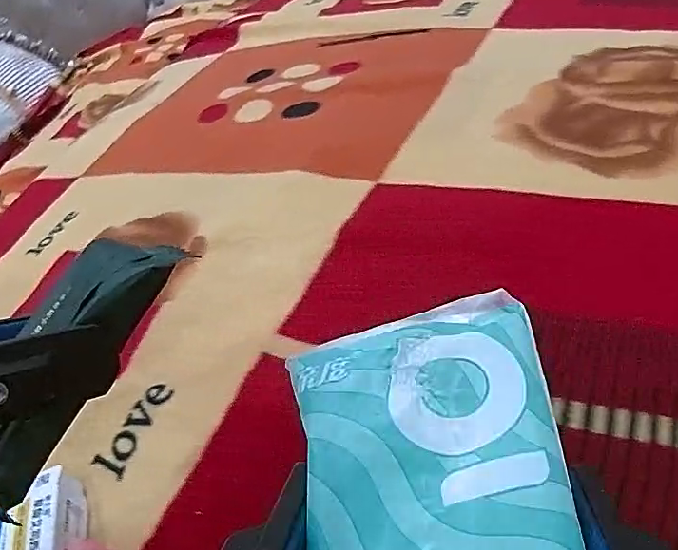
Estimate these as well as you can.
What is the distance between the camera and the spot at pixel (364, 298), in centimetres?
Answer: 28.4 centimetres
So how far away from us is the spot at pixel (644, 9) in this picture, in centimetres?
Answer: 47.5 centimetres
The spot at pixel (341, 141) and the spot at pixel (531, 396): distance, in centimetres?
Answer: 33.4 centimetres
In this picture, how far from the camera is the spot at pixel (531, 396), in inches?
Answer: 3.9 inches
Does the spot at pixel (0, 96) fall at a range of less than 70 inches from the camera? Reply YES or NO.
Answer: YES
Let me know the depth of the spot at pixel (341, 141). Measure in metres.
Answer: 0.411 metres
